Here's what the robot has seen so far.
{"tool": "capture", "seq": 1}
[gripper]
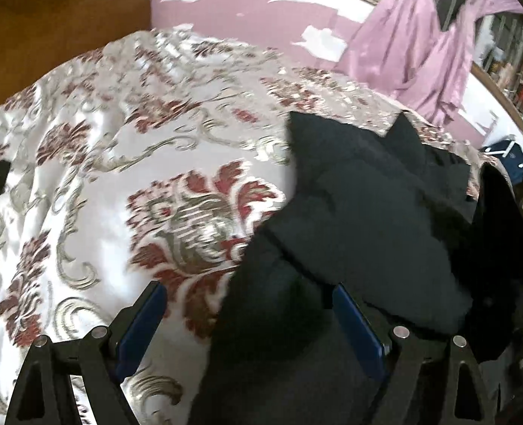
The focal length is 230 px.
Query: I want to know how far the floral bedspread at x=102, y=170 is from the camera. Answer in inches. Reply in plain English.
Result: It's roughly 9.1 inches from the lens.
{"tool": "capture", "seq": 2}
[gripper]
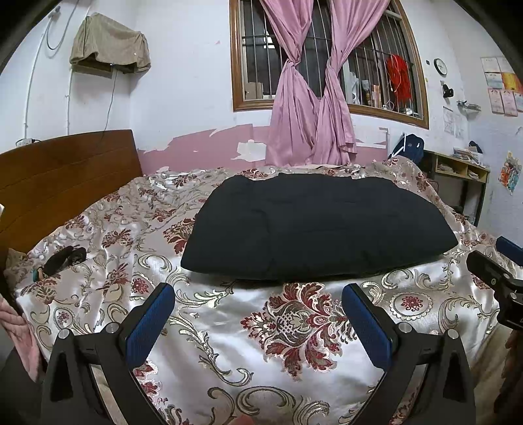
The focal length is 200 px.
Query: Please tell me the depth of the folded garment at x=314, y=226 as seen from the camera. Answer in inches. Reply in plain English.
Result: Somewhere near 12.1 inches.
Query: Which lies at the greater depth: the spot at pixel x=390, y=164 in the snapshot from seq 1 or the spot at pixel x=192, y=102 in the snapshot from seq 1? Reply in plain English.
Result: The spot at pixel x=192, y=102 in the snapshot from seq 1 is more distant.
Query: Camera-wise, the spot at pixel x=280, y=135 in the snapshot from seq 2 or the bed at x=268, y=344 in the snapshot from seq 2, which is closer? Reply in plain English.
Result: The bed at x=268, y=344 in the snapshot from seq 2, by the look of it.
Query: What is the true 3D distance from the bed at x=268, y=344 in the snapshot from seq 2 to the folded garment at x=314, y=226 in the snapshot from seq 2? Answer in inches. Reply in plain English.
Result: 7.4 inches
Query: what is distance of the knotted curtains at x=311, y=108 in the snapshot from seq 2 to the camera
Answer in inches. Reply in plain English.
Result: I'd say 49.2 inches.
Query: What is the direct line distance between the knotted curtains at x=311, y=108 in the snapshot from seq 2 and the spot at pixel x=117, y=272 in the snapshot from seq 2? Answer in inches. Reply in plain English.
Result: Around 58.7 inches, point to point.
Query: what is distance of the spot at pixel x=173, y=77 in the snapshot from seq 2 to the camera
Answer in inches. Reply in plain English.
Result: Estimated at 46.2 inches.
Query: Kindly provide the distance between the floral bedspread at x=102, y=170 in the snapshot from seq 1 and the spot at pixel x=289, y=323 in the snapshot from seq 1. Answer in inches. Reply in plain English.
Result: approx 10.3 inches
